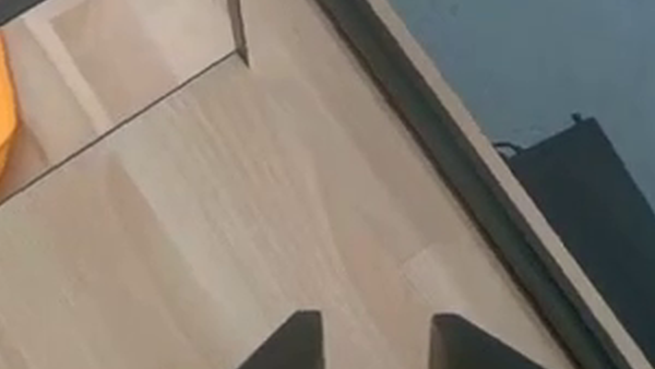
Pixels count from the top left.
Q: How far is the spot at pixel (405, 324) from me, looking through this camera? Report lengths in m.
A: 0.360 metres
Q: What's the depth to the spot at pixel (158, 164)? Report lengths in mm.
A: 375 millimetres
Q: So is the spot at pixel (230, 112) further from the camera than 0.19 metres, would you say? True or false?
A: True
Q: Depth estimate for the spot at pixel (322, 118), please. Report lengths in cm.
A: 43.0 centimetres
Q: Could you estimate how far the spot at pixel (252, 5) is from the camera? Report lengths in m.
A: 0.457 metres
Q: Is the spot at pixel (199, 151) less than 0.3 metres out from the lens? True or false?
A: False
